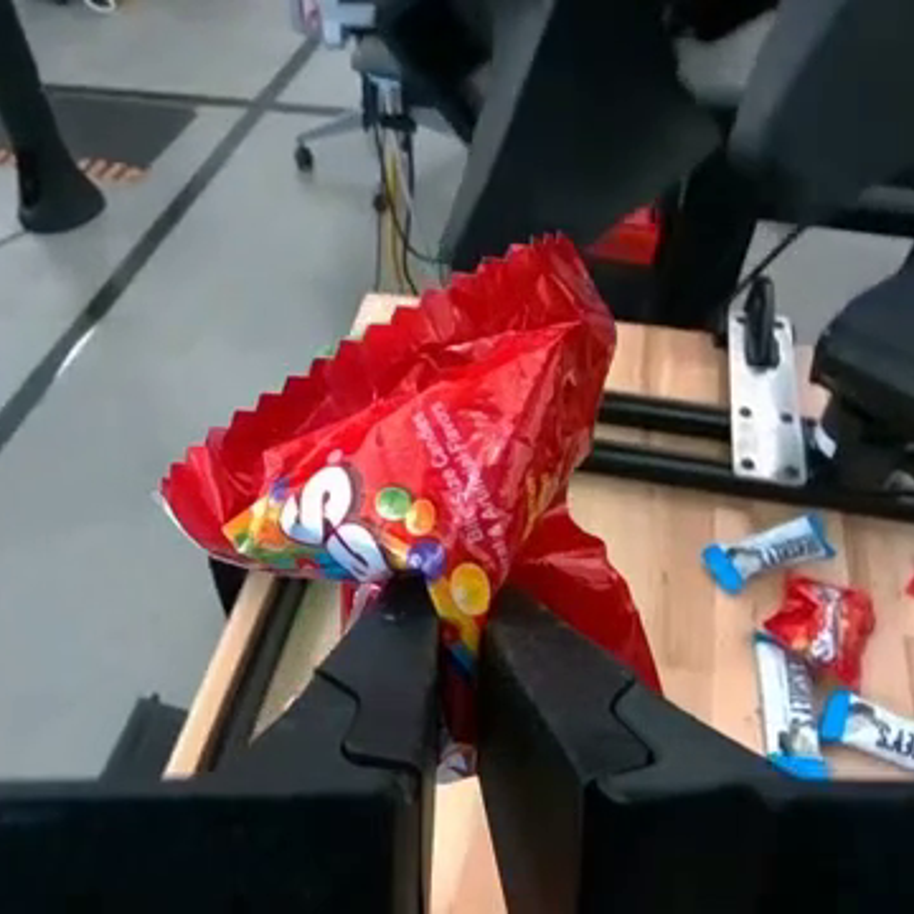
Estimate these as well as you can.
check: width of the red candy wrapper located at <818, 625> < 86 mm? (yes/no) -> yes
The red candy wrapper located at <818, 625> — depth in millimeters? -> 513
